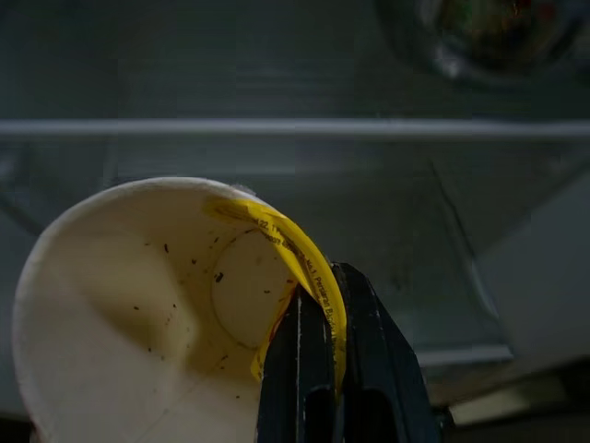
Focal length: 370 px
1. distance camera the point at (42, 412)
8.8 cm
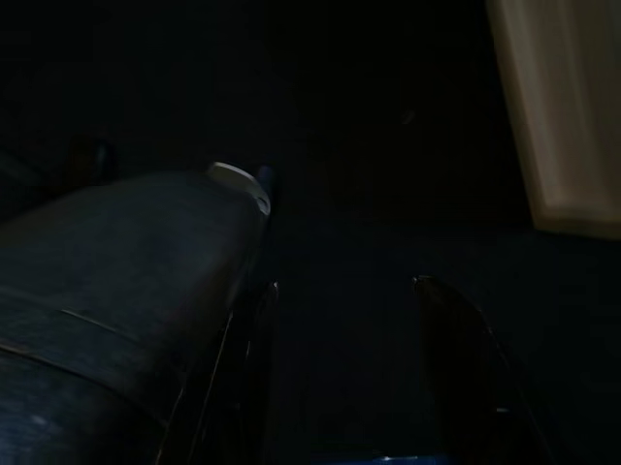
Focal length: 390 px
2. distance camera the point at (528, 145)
56.8 cm
